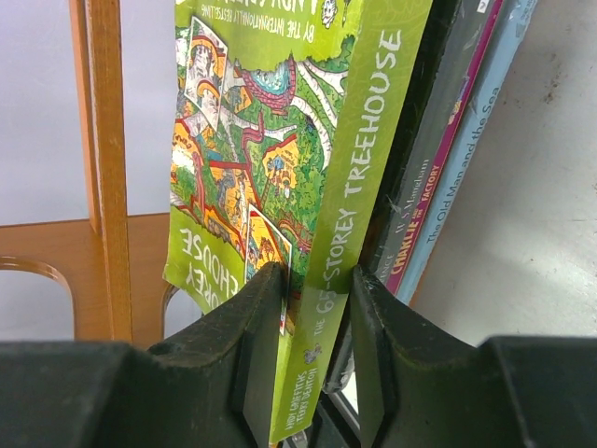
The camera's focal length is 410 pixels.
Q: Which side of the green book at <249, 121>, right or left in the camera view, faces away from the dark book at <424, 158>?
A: Left.
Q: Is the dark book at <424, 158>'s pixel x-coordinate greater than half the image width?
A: Yes.
